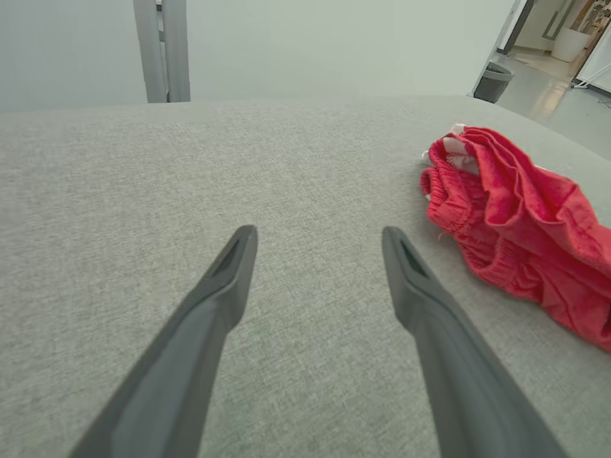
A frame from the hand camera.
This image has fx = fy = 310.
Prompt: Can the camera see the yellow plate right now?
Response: no

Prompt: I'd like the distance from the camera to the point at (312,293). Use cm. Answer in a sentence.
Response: From where the picture was taken, the point at (312,293) is about 15.9 cm away.

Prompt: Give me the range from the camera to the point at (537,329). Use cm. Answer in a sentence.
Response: The point at (537,329) sits 17.2 cm from the camera.

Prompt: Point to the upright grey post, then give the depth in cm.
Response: (177,53), 52.9 cm

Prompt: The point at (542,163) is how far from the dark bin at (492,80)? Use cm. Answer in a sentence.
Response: Measured in 3D, the distance from the dark bin at (492,80) to the point at (542,163) is 95.4 cm.

